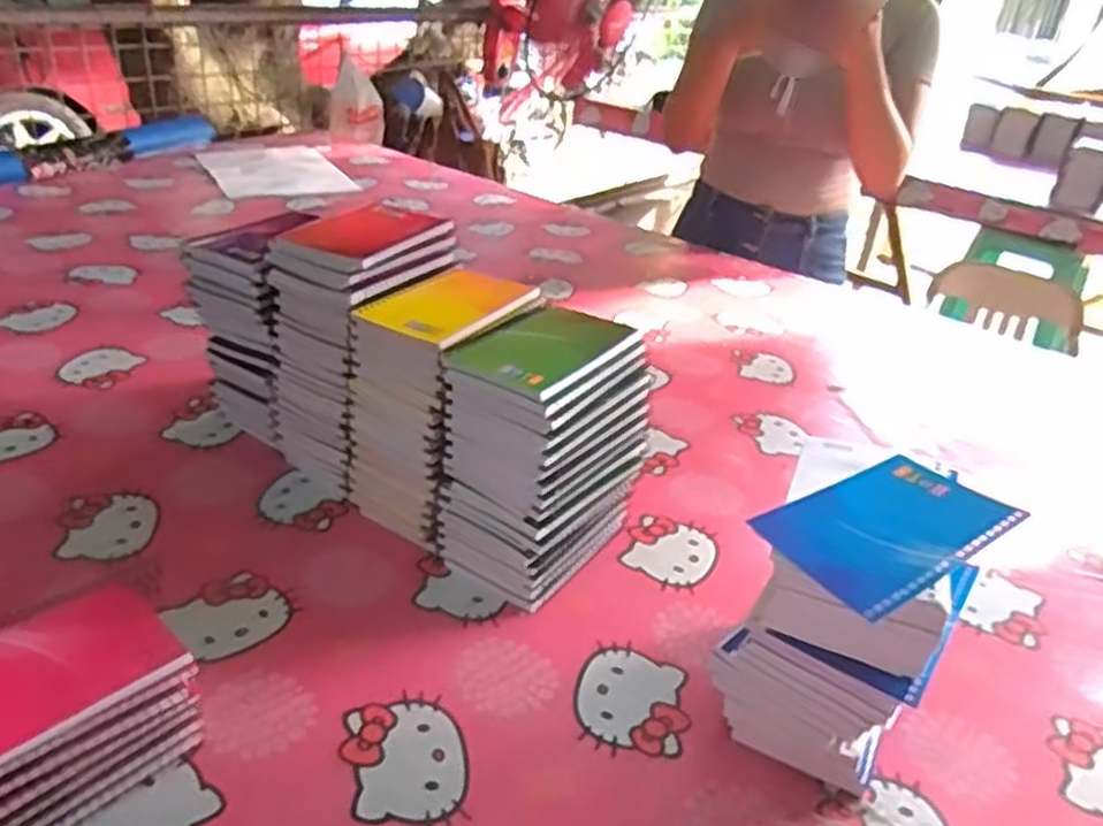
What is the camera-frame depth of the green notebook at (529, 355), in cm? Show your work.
Opposite edges: (444, 365), (639, 336)
True size across the view ≈ 13.8 cm
Size in the image = √((639 - 444)² + (365 - 336)²) = 197 px
Focal length ≈ 850 px
Distance from the camera = focal length × true size / size in the image = 850 × 13.8 / 197 = 59.5 cm
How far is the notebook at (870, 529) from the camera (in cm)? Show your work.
Opposite edges: (749, 524), (1027, 513)
True size across the view ≈ 14.4 cm
Size in the image = √((1027 - 749)² + (524 - 513)²) = 278 px
Distance from the camera = focal length × true size / size in the image = 850 × 14.4 / 278 = 44.0 cm
